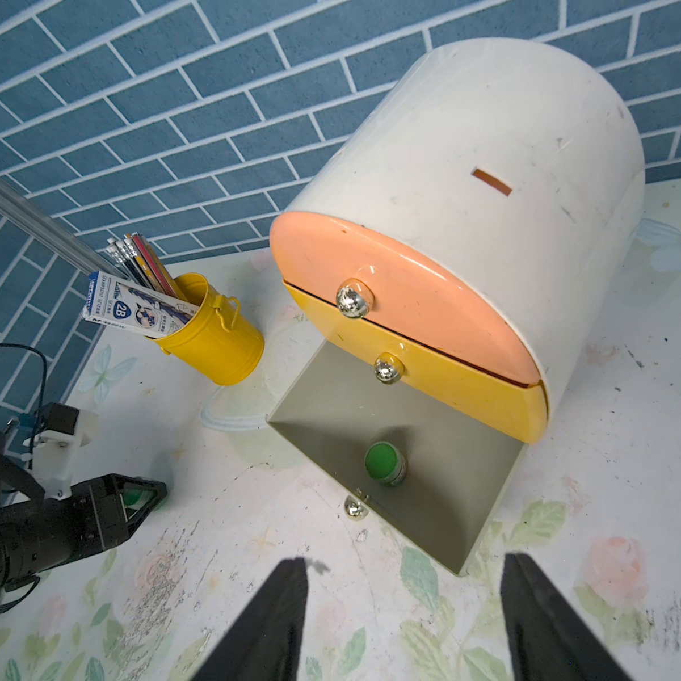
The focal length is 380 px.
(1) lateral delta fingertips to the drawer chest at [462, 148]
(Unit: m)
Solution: Right 0.04 metres
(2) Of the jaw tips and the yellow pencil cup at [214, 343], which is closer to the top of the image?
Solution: The yellow pencil cup at [214, 343]
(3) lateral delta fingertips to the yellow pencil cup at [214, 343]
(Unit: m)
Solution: Left 0.22 metres
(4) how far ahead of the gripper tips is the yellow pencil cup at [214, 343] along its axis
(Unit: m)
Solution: Approx. 0.36 metres
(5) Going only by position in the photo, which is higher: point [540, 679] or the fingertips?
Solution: The fingertips
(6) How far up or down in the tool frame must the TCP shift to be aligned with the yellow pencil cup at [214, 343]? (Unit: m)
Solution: Down 0.11 metres
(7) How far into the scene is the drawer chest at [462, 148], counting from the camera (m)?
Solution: Approx. 0.21 metres
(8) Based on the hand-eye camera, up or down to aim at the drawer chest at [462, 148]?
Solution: Up
